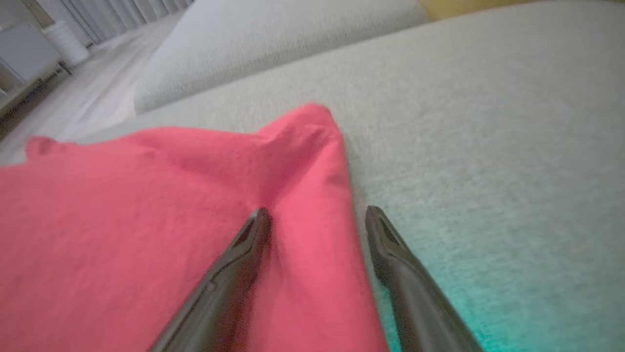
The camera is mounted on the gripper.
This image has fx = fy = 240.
Which is more close to camera, the spot at pixel <246, 190> or the spot at pixel <489, 243>?
The spot at pixel <489, 243>.
Which is more close to camera, the spot at pixel <284, 237> or the spot at pixel <453, 57>?
The spot at pixel <284, 237>.
Which is more close to camera, the spot at pixel <456, 228> or the spot at pixel <531, 115>?
The spot at pixel <456, 228>.
depth of the spot at pixel <357, 183>
4.5 in.
how far is it the spot at pixel <357, 183> to the spot at pixel <453, 57>
5.5 in.
